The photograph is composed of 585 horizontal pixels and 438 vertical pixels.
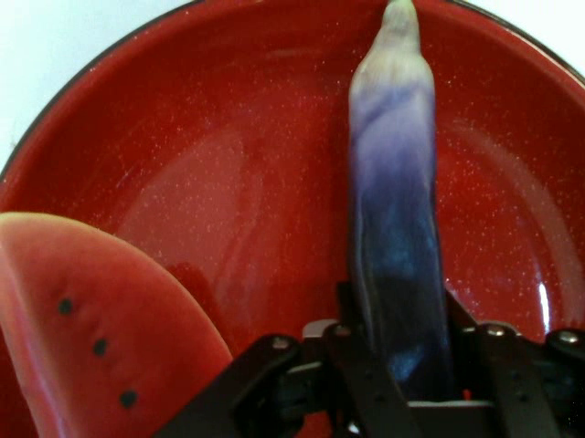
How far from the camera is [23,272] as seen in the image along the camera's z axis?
142 millimetres

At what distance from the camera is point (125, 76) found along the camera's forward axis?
0.203 meters

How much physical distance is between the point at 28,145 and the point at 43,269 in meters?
0.069

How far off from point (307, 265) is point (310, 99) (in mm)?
68

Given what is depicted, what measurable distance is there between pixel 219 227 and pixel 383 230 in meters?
0.072

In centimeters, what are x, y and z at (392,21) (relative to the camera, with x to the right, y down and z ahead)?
(3.3, -6.7, 18.7)

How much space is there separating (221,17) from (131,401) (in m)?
0.134

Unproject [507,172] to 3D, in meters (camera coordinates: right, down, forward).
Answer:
(0.083, -0.018, 0.215)

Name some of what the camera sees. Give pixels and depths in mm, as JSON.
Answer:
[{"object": "watermelon slice", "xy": [91, 320], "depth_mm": 147}]

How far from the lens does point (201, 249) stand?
0.220 meters

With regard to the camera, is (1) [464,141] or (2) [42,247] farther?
(1) [464,141]

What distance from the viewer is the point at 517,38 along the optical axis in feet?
0.640

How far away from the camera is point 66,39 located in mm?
245

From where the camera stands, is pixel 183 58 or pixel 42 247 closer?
pixel 42 247

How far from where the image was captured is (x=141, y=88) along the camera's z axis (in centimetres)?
20.9

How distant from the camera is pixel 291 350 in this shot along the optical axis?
0.131 m

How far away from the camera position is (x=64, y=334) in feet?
0.464
